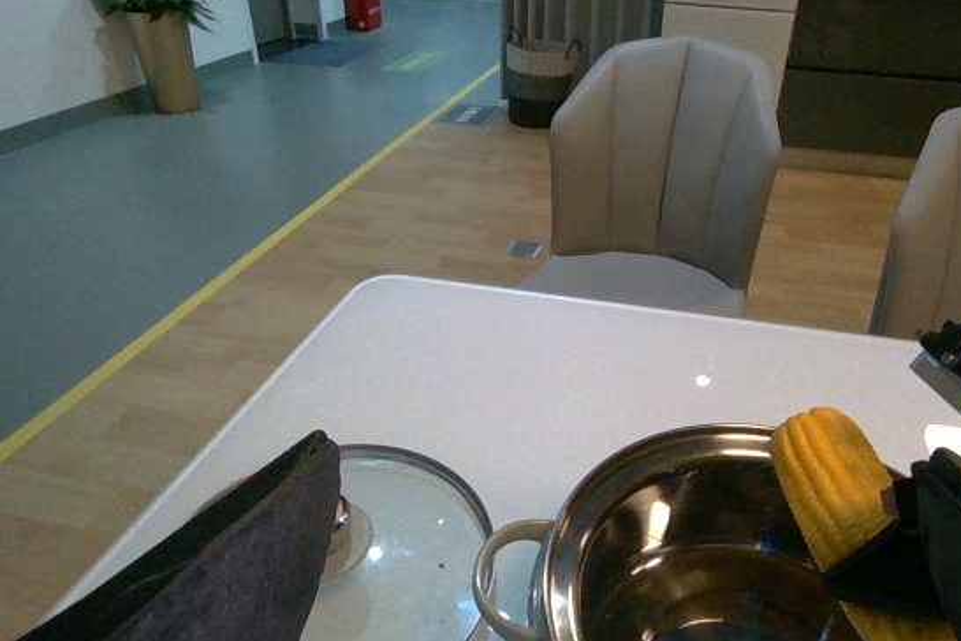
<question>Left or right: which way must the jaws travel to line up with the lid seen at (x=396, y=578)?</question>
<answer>left</answer>
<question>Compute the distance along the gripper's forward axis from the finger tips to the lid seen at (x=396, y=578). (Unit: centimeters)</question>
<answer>about 25.5 cm</answer>
